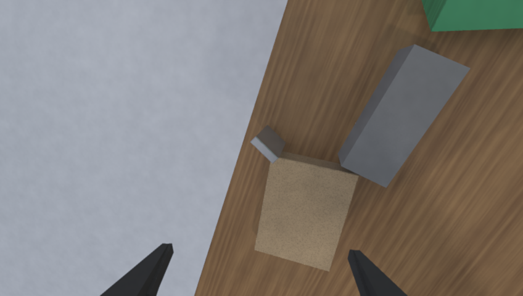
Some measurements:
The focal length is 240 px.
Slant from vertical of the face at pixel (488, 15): 46°
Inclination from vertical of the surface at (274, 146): 0°
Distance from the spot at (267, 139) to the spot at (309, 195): 8.2 cm
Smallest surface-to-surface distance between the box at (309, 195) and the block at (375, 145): 0.5 cm
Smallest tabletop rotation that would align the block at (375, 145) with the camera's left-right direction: 66°
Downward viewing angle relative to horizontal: 70°
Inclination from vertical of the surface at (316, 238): 90°
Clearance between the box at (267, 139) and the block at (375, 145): 6.0 cm
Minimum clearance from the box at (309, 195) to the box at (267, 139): 0.4 cm
